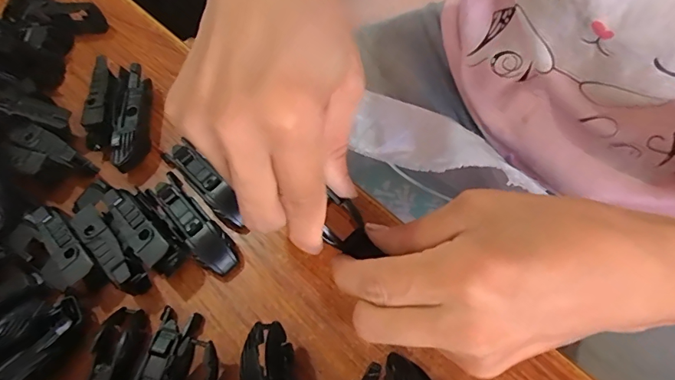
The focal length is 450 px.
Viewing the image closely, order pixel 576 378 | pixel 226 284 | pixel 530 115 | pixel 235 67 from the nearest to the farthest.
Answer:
pixel 235 67 < pixel 576 378 < pixel 226 284 < pixel 530 115

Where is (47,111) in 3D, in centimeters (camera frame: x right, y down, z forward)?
(-17.8, -4.8, 26.7)

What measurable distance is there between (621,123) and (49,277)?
0.338 meters

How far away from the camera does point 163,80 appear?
0.304 m

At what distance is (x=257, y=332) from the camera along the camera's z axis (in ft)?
0.638

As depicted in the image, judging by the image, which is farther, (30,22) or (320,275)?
(30,22)

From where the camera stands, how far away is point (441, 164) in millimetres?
331

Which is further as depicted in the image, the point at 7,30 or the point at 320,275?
the point at 7,30

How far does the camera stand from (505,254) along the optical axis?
0.502 feet

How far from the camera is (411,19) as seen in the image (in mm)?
420

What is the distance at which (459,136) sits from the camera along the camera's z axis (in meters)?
0.343

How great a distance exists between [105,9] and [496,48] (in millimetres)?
293

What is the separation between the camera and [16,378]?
199 mm

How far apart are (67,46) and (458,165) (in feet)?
0.972

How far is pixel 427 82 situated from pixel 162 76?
0.781 ft

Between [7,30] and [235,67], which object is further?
[7,30]

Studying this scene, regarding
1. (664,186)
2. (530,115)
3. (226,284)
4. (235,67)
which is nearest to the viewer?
(235,67)

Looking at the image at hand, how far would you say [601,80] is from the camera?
10.40 inches

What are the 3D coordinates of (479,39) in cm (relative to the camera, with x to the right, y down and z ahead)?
(10.0, -10.7, 32.1)

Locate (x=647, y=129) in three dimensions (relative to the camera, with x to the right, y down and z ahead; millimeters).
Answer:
(184, -36, 276)

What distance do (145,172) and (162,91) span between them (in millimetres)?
63

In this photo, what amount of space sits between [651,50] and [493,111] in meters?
0.140

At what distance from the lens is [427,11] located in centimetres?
42.7
